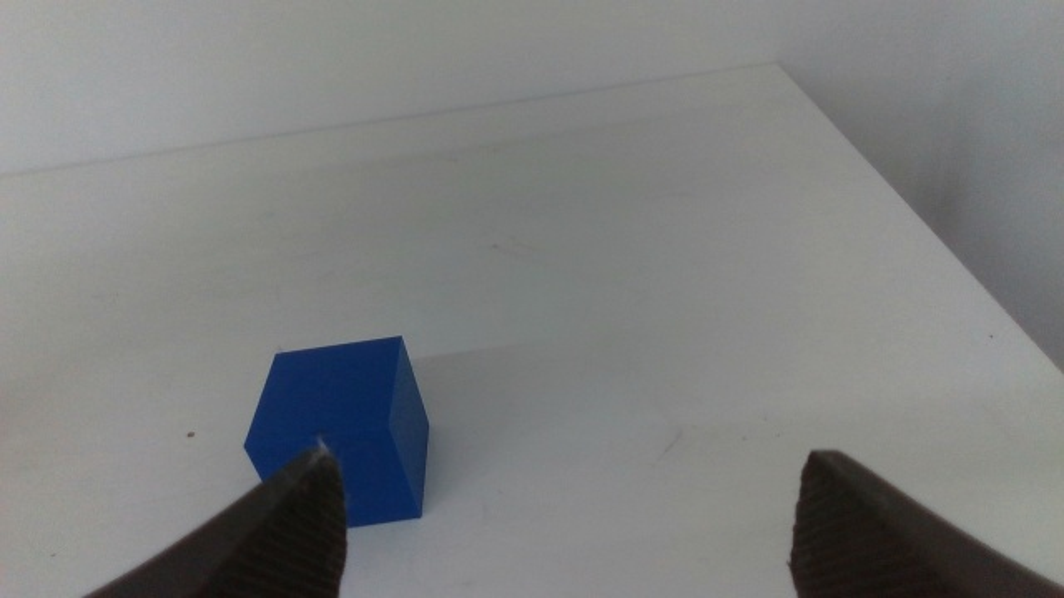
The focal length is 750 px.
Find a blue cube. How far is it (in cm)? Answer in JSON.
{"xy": [341, 397], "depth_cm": 26.3}
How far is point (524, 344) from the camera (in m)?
0.356
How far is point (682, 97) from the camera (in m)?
0.576
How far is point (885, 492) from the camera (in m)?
0.100
